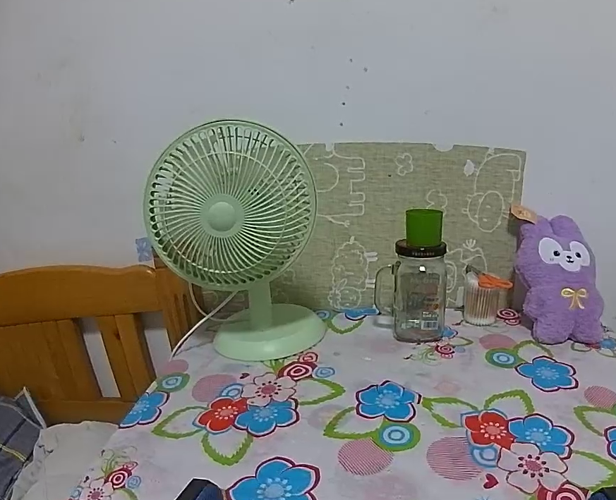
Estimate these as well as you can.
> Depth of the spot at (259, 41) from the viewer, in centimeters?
It's 66.7 centimeters away.
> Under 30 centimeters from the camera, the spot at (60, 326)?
No
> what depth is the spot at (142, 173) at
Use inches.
About 29.1 inches from the camera.
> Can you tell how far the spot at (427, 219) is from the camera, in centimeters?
Maybe 57.0 centimeters.
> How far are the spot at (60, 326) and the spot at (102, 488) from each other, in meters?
Roughly 0.558 meters.
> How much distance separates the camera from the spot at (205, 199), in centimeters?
Approximately 49.6 centimeters.
